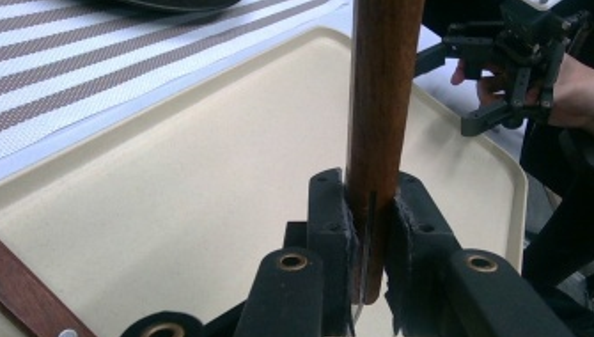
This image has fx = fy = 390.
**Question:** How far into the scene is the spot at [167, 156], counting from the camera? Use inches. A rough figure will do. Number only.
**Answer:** 9

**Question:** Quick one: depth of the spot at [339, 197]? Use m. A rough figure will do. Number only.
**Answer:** 0.09

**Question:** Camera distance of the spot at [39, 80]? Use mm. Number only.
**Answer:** 240

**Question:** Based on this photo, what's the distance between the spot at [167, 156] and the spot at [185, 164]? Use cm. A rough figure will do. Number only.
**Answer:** 1

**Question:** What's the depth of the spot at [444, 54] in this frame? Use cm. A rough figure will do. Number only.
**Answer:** 39

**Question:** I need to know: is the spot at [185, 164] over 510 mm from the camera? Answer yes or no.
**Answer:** no

